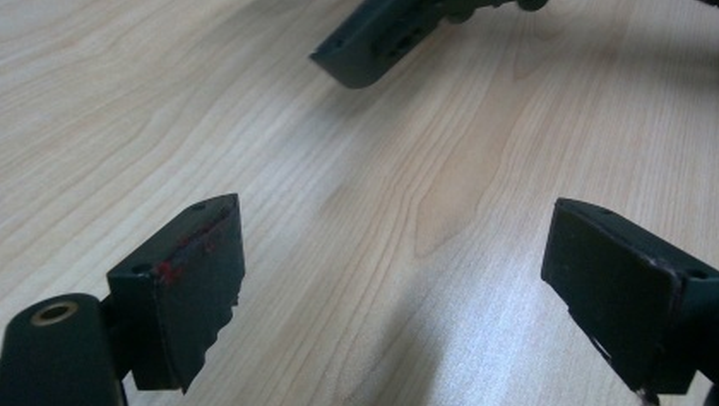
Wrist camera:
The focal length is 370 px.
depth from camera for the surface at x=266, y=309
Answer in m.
0.129 m
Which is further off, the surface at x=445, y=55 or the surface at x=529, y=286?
The surface at x=445, y=55
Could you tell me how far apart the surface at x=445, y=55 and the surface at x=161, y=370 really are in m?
0.202 m
